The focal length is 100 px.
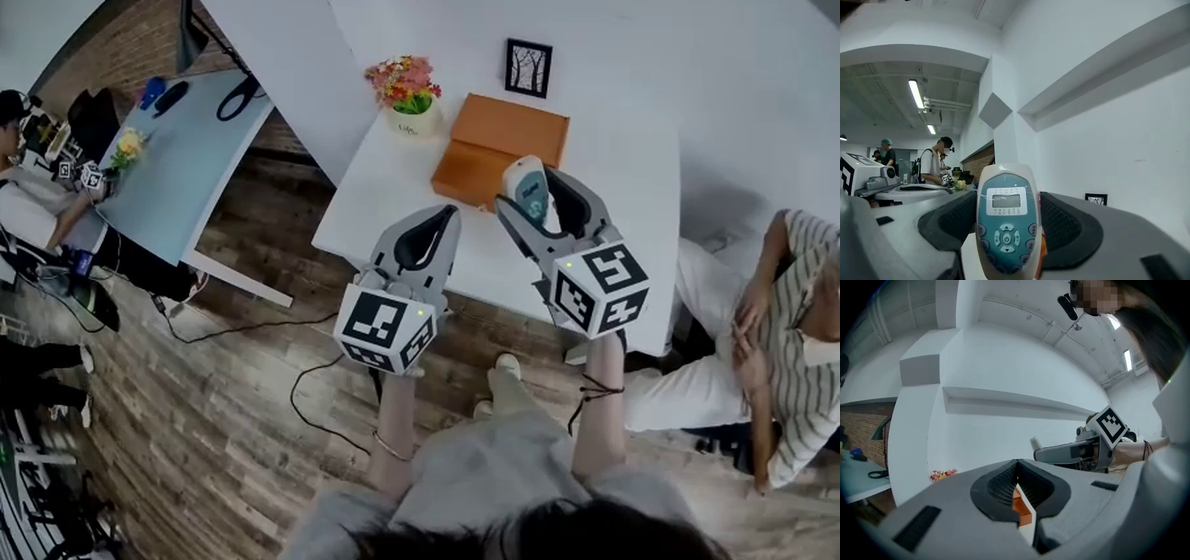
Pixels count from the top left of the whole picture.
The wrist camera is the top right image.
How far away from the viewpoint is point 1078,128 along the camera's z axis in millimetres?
530

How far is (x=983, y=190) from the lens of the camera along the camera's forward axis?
89mm

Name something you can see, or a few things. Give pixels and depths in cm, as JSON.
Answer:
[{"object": "remote control", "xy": [1007, 232], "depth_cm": 6.4}]

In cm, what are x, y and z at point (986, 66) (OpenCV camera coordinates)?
(-28.7, -78.7, 95.1)

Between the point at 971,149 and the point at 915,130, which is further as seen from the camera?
the point at 915,130

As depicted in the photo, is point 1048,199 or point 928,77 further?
point 928,77

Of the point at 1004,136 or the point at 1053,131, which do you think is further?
the point at 1004,136

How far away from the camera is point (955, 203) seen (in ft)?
0.191

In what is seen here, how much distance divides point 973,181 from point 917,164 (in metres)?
1.600

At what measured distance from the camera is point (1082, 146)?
50.5cm

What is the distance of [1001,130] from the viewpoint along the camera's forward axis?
896mm

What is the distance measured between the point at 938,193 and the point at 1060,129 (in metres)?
0.665

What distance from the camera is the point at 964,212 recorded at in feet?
0.212

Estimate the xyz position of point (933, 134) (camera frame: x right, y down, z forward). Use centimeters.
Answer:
(-399.1, -28.7, 425.9)

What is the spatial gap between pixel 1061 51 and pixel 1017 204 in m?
0.681

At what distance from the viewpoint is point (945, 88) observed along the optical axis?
7.673 ft

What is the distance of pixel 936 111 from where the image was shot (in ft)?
8.908

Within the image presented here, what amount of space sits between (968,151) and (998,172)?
286.9cm
